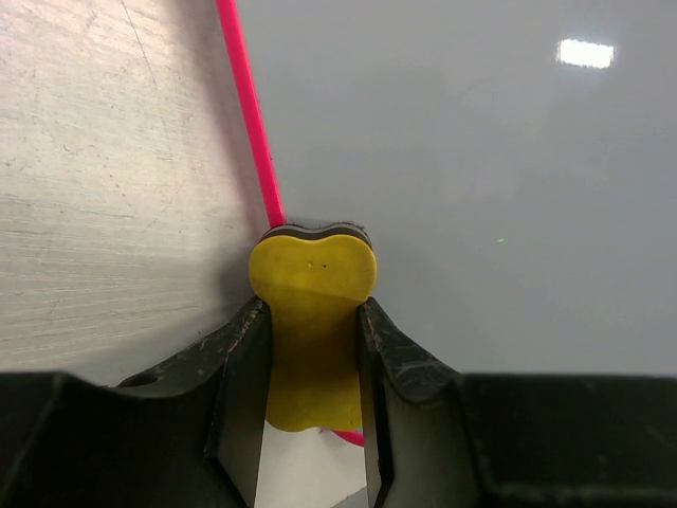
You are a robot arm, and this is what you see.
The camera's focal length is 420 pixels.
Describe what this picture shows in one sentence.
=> Two dark gripper fingers hold a yellow object with a rounded, pinched-in shape and a dark layered edge, over a glossy grey-white panel with a pink edge that lies on a scuffed pale surface.
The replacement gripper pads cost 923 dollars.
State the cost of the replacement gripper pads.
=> 923 dollars
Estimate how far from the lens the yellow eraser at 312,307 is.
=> 131 mm
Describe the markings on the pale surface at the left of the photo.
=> It has thin scratches and fine streaks.
